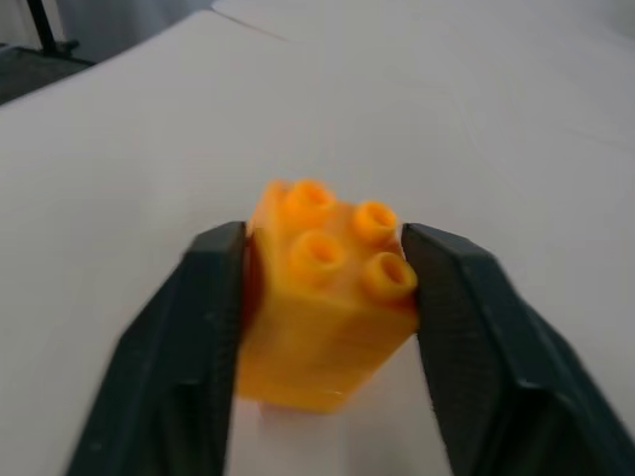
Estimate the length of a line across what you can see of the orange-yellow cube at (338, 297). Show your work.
Real size ~ 2.9 cm
Endpoints: (259, 291), (414, 304)
Apparent size = sqrt((414 - 259)**2 + (304 - 291)**2) = 156 px
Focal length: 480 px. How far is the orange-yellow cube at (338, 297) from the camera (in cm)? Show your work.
Distance from the camera = focal length * real size / apparent size = 480 * 2.9 / 156 = 8.9 cm
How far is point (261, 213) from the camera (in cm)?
10.3
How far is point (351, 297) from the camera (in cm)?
8.6
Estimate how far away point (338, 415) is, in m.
0.098
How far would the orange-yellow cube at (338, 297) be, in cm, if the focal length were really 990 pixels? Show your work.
Distance from the camera = focal length * real size / apparent size = 990 * 2.9 / 156 = 18.4 cm
